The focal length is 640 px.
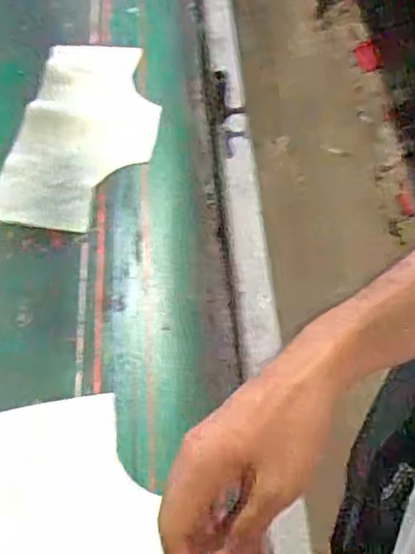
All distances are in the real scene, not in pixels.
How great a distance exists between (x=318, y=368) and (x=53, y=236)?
14.54 inches

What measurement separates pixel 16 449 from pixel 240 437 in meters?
0.245

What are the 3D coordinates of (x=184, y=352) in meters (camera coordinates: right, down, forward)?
(-0.021, 0.068, 0.578)

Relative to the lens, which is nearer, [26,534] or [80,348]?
[26,534]

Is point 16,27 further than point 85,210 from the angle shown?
Yes

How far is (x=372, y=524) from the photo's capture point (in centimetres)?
47.6

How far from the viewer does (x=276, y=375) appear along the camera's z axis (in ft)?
1.196

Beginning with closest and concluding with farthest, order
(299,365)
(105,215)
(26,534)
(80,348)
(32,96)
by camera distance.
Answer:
(299,365) < (26,534) < (80,348) < (105,215) < (32,96)

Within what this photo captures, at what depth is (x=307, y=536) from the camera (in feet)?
1.559

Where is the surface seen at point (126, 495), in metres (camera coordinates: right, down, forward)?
(-0.064, 0.172, 0.502)

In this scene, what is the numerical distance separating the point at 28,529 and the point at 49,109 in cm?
46.3

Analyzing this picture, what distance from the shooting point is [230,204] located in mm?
678

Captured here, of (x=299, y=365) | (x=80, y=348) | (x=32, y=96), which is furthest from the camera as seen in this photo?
(x=32, y=96)

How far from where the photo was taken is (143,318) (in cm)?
59.3

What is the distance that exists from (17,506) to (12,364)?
0.126 m

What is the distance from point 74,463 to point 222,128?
0.407 metres

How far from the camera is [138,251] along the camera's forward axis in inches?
24.98

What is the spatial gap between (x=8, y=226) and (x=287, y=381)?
40.1cm

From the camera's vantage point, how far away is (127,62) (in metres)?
0.777

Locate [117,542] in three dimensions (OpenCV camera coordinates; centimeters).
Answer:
(-6.8, 20.0, 48.1)

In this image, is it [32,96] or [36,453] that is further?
[32,96]

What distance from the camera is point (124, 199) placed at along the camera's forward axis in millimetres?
664

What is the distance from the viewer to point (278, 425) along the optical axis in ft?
1.177
